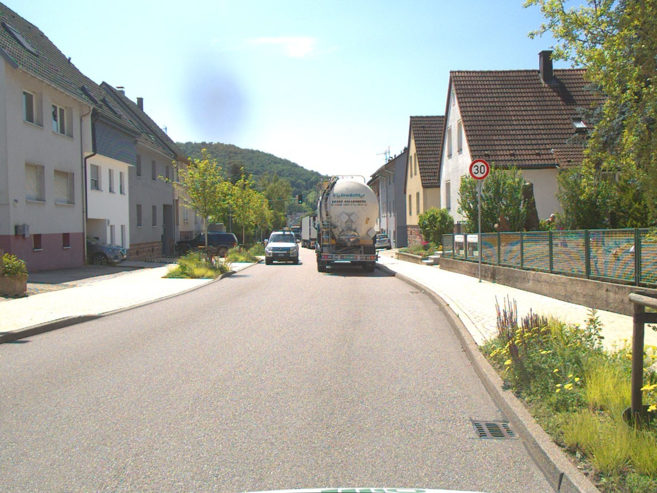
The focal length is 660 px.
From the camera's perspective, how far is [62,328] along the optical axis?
1101 centimetres

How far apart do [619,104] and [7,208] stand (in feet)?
73.2

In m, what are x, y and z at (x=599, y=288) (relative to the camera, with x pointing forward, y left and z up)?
(12.06, -4.97, -0.73)

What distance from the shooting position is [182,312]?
13.4 metres

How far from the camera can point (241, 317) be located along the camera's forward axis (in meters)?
12.4

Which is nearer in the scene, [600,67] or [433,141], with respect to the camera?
[600,67]

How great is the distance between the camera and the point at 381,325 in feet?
37.7

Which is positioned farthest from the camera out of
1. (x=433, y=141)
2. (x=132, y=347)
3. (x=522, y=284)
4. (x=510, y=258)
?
(x=433, y=141)

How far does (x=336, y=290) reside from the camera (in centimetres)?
1854

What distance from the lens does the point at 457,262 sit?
23955mm

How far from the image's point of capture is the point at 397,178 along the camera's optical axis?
5984 cm

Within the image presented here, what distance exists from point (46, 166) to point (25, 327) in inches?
683

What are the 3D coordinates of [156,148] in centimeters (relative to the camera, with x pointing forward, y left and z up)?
(4293, 1111, 600)

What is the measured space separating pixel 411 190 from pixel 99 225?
24.6 meters

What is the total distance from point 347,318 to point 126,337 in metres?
4.12

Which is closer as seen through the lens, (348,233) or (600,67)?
(600,67)

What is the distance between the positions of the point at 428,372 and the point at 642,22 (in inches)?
177

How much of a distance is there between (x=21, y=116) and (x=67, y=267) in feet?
22.0

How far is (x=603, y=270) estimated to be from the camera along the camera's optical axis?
41.3 feet

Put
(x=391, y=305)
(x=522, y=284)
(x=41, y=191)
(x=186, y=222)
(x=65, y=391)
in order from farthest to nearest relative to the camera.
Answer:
1. (x=186, y=222)
2. (x=41, y=191)
3. (x=522, y=284)
4. (x=391, y=305)
5. (x=65, y=391)

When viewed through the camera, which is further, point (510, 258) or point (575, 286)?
point (510, 258)

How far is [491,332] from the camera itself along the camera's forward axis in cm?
980

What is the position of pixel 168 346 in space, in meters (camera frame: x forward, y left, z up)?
(9.22, 2.21, -1.31)
